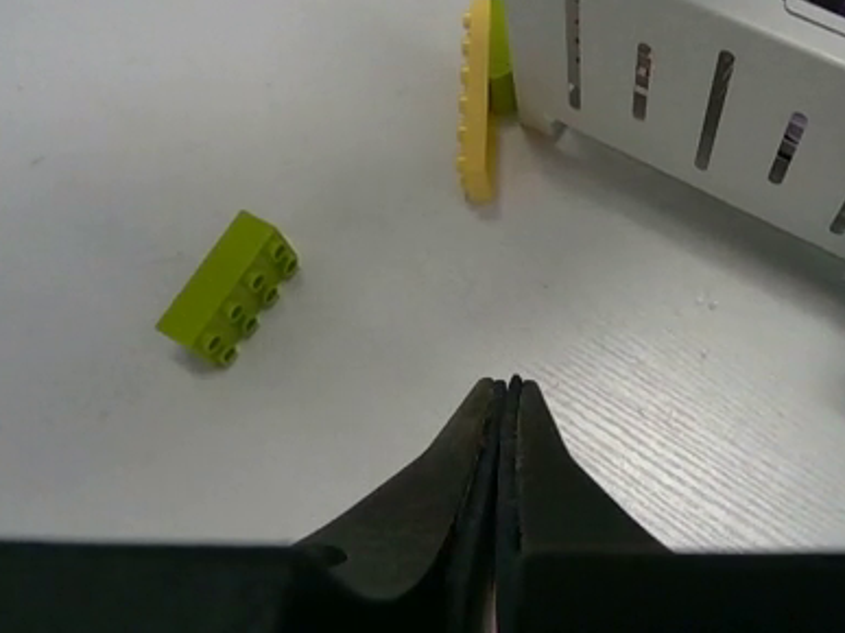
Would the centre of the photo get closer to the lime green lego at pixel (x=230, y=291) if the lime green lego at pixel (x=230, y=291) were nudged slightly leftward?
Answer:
No.
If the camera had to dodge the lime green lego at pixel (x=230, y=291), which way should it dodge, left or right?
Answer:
Right.
